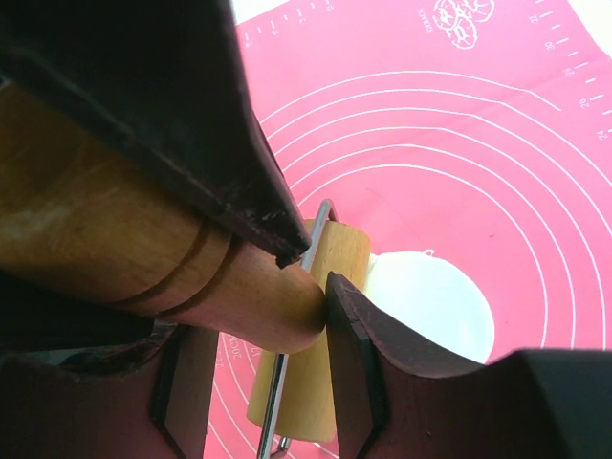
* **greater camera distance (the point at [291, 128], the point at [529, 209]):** The point at [291, 128]
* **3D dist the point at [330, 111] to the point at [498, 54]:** 10.0 cm
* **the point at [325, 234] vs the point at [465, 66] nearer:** The point at [325, 234]
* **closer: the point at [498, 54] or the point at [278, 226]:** The point at [278, 226]
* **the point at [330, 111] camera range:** 25.5 cm
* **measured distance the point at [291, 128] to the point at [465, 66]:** 10.7 cm
